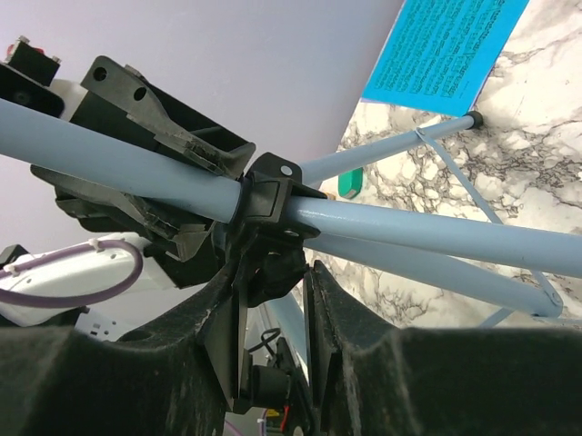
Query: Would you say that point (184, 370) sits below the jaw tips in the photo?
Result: Yes.
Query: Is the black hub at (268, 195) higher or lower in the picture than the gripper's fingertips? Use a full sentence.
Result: The black hub at (268, 195) is higher in the picture.
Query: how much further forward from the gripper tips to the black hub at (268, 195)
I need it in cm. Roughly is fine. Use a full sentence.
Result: Moving straight along its axis, the tool tip reaches the level of the black hub at (268, 195) after 2 centimetres.
